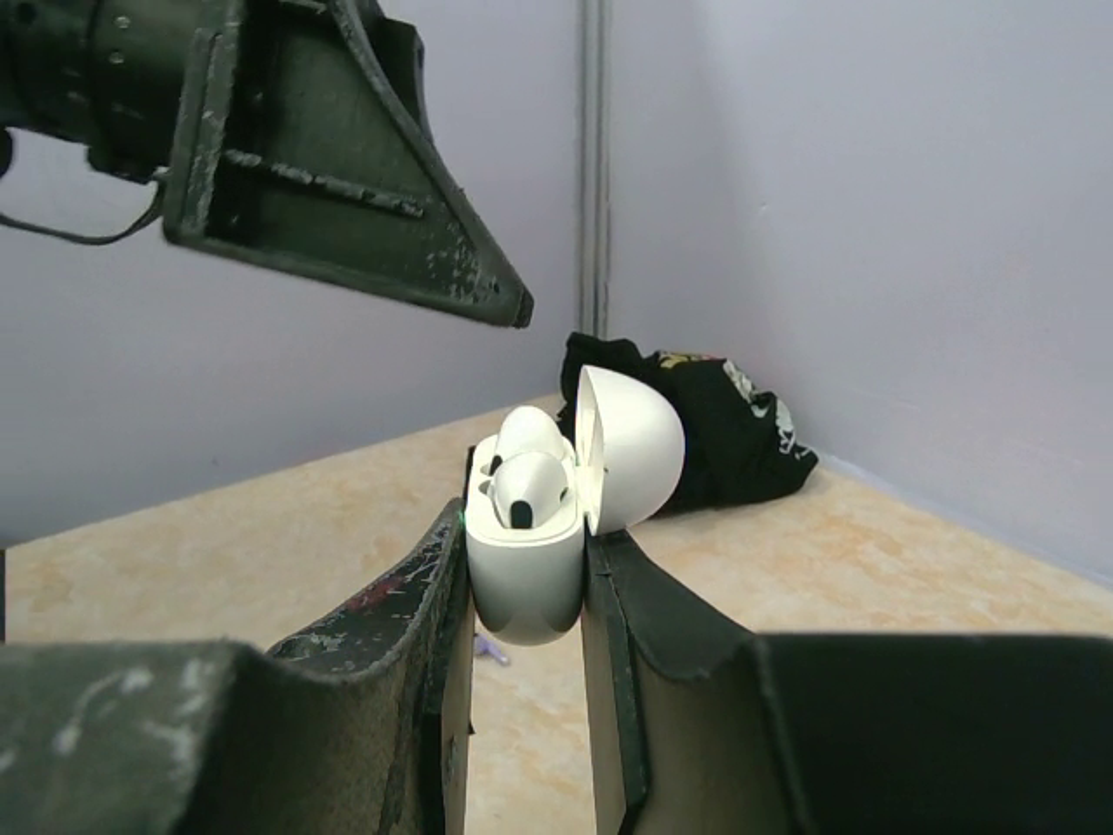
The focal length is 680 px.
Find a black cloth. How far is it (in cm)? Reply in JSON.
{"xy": [743, 460], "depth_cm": 63.7}
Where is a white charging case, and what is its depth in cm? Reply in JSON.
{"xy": [623, 465], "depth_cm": 11.1}
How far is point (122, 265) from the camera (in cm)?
63.7
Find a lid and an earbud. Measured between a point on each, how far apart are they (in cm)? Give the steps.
Lid: at (628, 427), depth ≈ 11.4 cm
Earbud: at (531, 479), depth ≈ 11.6 cm
Offset across the image ≈ 1.9 cm
Depth offset = 11.6 - 11.4 = 0.2 cm
Straight-line distance = √(offset across the image² + depth offset²) = √(1.9² + 0.2²) = 1.9 cm
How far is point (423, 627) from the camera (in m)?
0.083
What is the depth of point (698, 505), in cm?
63.4
